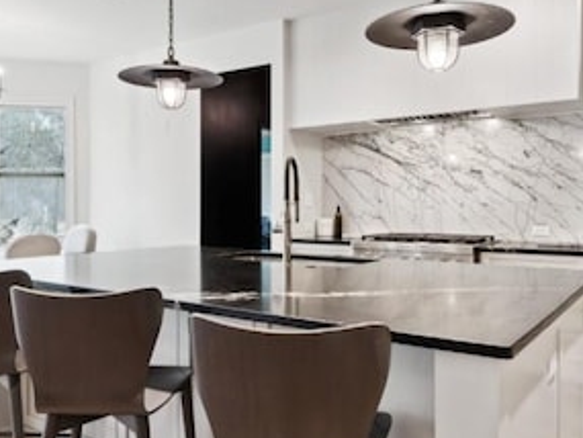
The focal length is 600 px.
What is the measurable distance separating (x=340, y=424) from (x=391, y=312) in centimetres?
41

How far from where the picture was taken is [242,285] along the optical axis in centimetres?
207

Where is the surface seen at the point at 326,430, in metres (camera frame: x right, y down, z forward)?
(0.07, 0.44, 1.23)

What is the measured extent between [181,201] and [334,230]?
1688 millimetres

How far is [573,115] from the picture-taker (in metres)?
4.11

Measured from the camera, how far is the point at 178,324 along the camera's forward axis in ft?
7.33

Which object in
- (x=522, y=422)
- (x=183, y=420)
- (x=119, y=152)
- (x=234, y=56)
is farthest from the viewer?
(x=119, y=152)

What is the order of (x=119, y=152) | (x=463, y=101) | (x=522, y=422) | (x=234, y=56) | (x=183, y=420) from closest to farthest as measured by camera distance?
1. (x=522, y=422)
2. (x=183, y=420)
3. (x=463, y=101)
4. (x=234, y=56)
5. (x=119, y=152)

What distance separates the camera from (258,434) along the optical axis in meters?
1.27

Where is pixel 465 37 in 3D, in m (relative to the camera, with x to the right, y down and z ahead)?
(0.64, -0.66, 2.24)

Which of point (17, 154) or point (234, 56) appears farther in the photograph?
point (17, 154)

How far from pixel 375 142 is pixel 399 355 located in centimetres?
362

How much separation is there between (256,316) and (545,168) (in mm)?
3285

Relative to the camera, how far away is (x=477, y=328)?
1.35 meters

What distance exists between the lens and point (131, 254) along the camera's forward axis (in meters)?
3.09

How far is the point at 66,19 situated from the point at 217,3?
4.56 feet

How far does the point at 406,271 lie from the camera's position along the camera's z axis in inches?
97.2

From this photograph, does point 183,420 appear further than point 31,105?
No

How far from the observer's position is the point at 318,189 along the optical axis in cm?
529

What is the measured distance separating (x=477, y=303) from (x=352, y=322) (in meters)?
0.46

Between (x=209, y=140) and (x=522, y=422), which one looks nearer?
(x=522, y=422)

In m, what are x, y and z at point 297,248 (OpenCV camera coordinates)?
(0.05, 0.24, 4.80)

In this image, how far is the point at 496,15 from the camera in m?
2.05
